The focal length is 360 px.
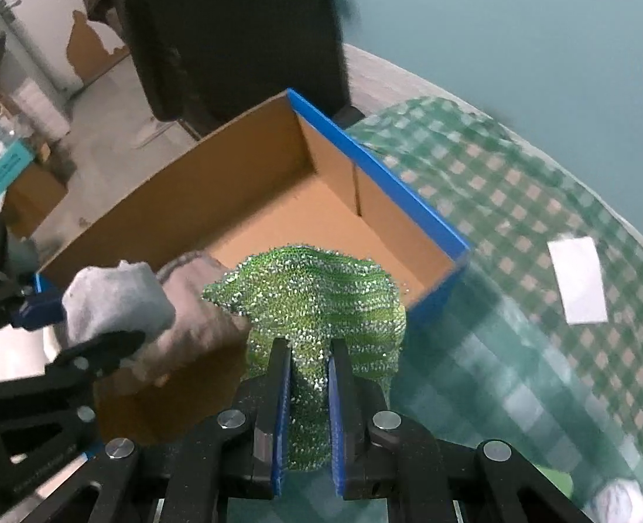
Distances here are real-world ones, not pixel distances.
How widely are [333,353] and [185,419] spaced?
26.0cm

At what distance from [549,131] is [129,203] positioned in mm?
785

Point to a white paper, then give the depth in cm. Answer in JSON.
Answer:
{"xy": [580, 279], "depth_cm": 59.5}

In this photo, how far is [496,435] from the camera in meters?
0.26

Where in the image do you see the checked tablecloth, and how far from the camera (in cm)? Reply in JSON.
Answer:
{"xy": [530, 291], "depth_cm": 62.3}

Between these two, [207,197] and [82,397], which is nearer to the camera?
[82,397]

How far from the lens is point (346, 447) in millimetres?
68

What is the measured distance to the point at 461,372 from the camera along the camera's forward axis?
285 mm

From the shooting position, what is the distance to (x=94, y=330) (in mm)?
147

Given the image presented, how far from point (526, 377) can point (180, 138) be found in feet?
5.29

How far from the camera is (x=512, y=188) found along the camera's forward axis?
2.377ft

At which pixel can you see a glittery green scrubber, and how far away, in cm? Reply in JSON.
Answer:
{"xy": [319, 302], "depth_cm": 11.5}

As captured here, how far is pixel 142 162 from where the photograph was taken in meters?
1.47

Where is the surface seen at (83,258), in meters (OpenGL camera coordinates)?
(-0.226, 0.002, -0.290)

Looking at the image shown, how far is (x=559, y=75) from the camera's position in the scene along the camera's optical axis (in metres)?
0.51

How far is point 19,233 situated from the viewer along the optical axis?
1363mm

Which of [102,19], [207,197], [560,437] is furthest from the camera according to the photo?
[102,19]

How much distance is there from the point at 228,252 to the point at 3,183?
63.27 inches

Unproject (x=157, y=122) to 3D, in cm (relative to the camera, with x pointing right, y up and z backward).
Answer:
(-79.9, 68.1, -155.2)

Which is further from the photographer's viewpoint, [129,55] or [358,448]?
[129,55]
